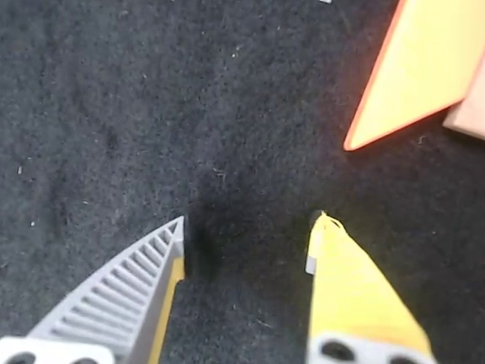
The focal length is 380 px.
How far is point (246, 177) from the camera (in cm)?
12.3
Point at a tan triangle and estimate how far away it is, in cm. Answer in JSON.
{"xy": [473, 108], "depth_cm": 10.7}
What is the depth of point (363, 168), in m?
0.118
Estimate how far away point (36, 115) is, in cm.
12.9
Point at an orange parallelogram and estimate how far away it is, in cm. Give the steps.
Pixel: (426, 57)
Edges: (380, 48), (469, 83)
Apparent size = sqrt((469 - 380)^2 + (83 - 48)^2) = 96 px
True size: about 2.6 cm
Depth = focal length * true size / apparent size = 380 * 2.6 / 96 = 10.3 cm
